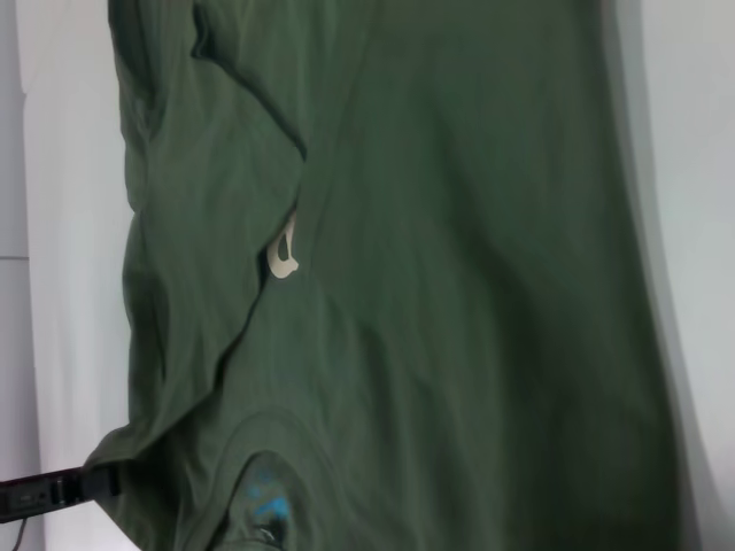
depth from camera for the spot at [400, 92]
In centimeters, please. Format: JSON
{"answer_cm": 26.7}

depth from camera for the spot at [564, 212]
In centimeters, please. Format: JSON
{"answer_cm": 20.9}

depth from camera for the spot at [60, 107]
In centimeters, please. Format: JSON
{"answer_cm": 75.6}

depth from camera for the spot at [311, 183]
In centimeters, please. Format: JSON
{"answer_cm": 32.1}

depth from camera for the spot at [488, 109]
In centimeters, please. Format: JSON
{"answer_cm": 23.2}

depth from camera for the spot at [544, 222]
In centimeters, please. Format: JSON
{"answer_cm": 21.4}

